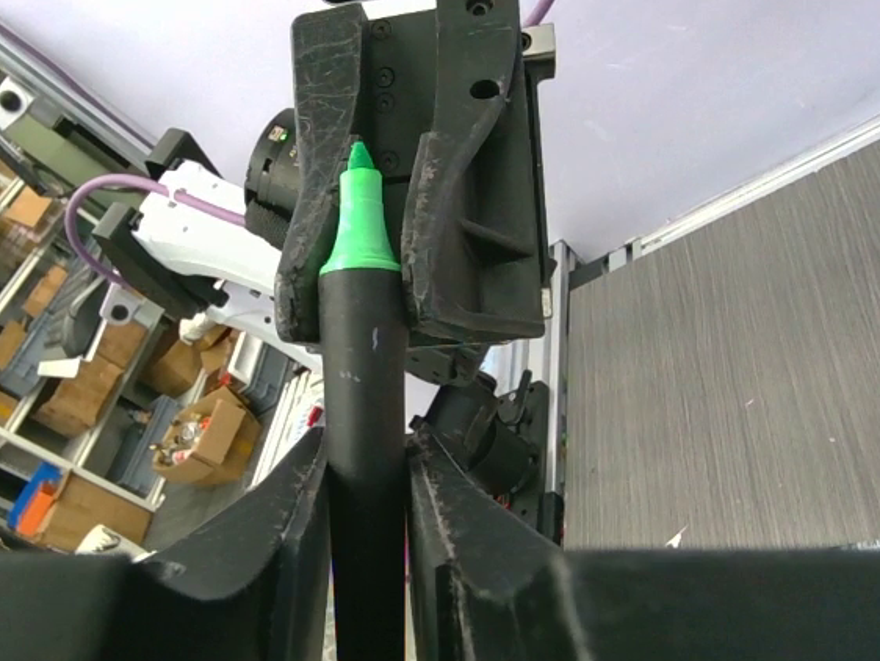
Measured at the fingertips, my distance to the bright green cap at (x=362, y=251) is 5 cm.
